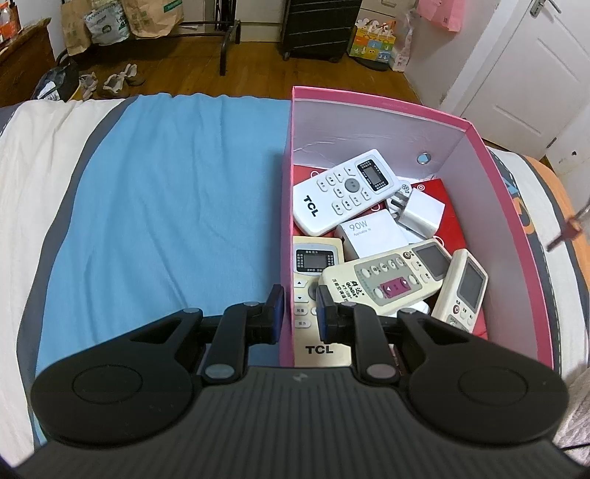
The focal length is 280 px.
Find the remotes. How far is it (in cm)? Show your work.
Pixel: (344, 192)
Opposite edges: (329, 169), (355, 216)
Span in pixels = sqrt((355 - 329)^2 + (216 - 169)^2) = 54 px
True span: about 5.7 cm
Depth = focal length * true span / span in pixels = 280 * 5.7 / 54 = 29.6 cm
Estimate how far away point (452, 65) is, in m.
1.023
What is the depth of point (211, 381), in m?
0.056
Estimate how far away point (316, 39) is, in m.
1.183
